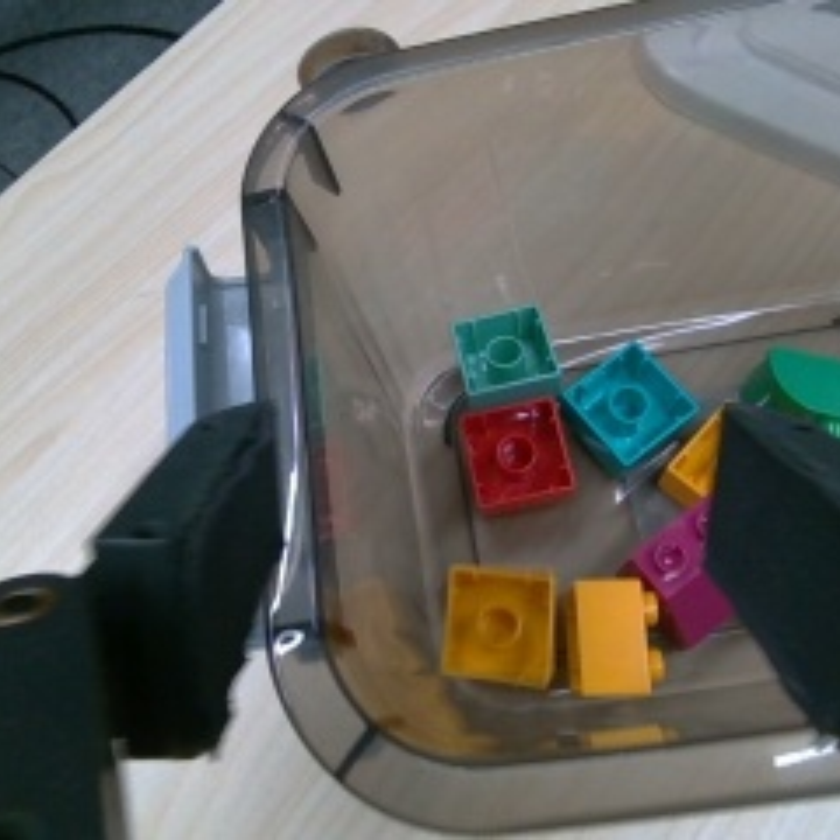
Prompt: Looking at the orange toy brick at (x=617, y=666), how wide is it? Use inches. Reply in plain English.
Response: A grasp on the orange toy brick at (x=617, y=666) requires a jaw opening of about 0.8 in.

